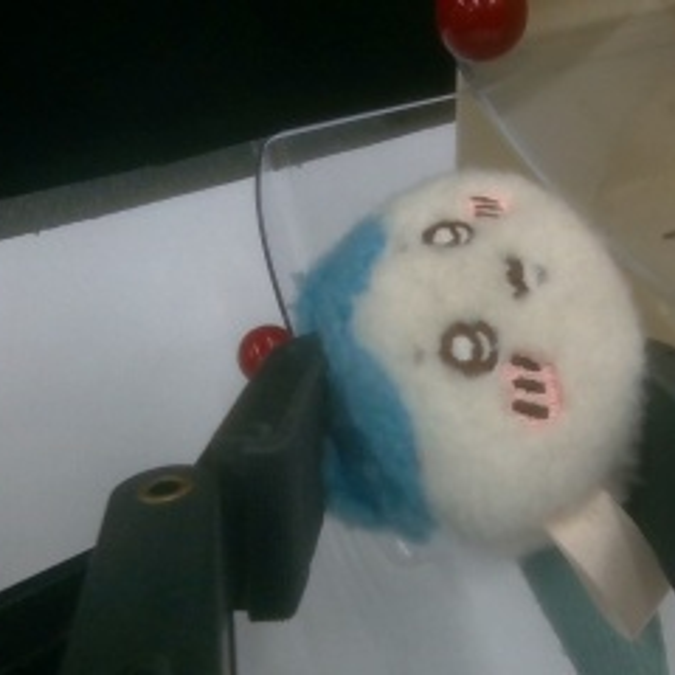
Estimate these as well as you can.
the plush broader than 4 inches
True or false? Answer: False
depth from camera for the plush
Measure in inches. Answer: 2.8 inches
